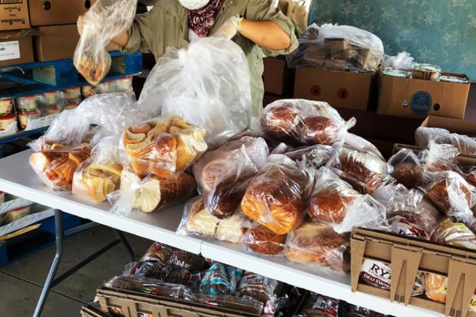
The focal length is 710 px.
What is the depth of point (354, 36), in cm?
394.6
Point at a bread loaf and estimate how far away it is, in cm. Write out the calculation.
Pixel: (163, 146)
Edges: (126, 151), (204, 141)
Span in pixels = sqrt((204 - 126)**2 + (151 - 141)**2) = 79 px
True span ~ 24.6 cm
Distance from the camera = focal length * true span / span in pixels = 710 * 24.6 / 79 = 221.1 cm
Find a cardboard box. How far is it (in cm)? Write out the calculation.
Pixel: (421, 97)
Edges: (379, 95), (466, 100)
Span in pixels = sqrt((466 - 379)**2 + (100 - 95)**2) = 87 px
True span ~ 44.5 cm
Distance from the camera = focal length * true span / span in pixels = 710 * 44.5 / 87 = 363.2 cm
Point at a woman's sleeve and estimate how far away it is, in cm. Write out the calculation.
Pixel: (143, 32)
Edges: (133, 52), (156, 5)
Span in pixels = sqrt((156 - 133)**2 + (52 - 5)**2) = 52 px
True span ~ 22.7 cm
Distance from the camera = focal length * true span / span in pixels = 710 * 22.7 / 52 = 309.9 cm
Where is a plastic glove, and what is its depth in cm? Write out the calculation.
Pixel: (229, 28)
Edges: (216, 36), (242, 18)
Span in pixels = sqrt((242 - 216)**2 + (36 - 18)**2) = 32 px
True span ~ 11.5 cm
Distance from the camera = focal length * true span / span in pixels = 710 * 11.5 / 32 = 255.2 cm
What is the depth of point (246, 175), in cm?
219.3
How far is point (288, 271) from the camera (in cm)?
201.9
